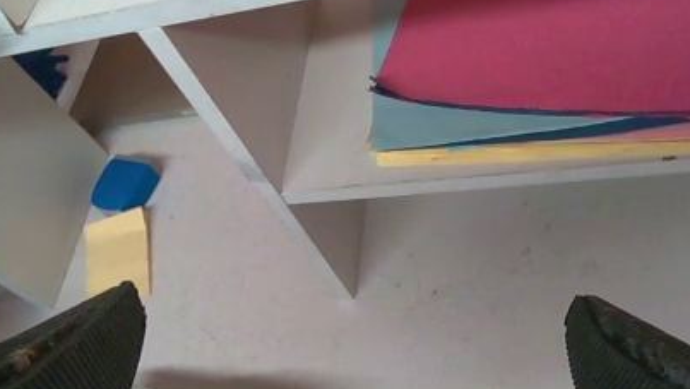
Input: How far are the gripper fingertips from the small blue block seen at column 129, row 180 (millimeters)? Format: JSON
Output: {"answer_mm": 437}
